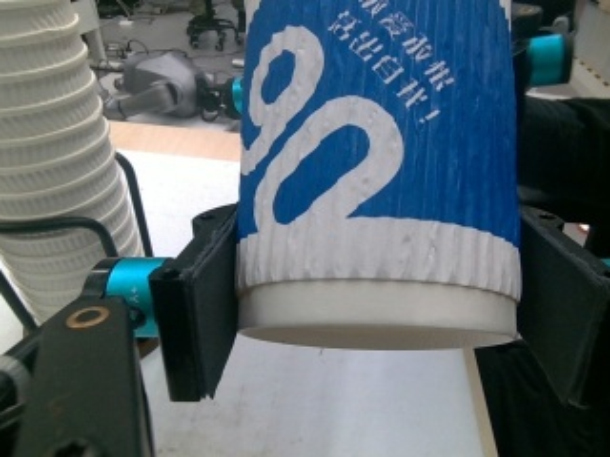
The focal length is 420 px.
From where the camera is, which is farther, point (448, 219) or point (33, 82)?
point (33, 82)

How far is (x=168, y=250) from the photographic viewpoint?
0.41 metres

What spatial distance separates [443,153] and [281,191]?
0.03 meters

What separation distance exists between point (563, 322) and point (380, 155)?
50 mm

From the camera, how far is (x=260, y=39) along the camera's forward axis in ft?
0.30

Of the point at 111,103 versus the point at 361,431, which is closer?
the point at 361,431

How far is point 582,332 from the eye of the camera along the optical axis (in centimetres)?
7.3

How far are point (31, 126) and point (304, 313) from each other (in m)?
0.20

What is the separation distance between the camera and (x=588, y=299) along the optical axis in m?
0.07

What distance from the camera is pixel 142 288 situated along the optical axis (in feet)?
0.28

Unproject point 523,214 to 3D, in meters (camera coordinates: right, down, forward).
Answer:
(0.052, -0.003, 0.094)

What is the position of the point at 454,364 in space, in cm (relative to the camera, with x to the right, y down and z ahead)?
(11.8, 10.7, 31.6)

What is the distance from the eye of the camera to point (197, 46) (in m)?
2.97

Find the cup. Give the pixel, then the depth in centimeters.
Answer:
(380,143), 7.5 centimeters

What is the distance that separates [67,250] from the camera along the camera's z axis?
0.25m

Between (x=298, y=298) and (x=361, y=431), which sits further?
(x=361, y=431)

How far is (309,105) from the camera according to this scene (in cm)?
7.9

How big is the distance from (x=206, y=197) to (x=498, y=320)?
1.419ft
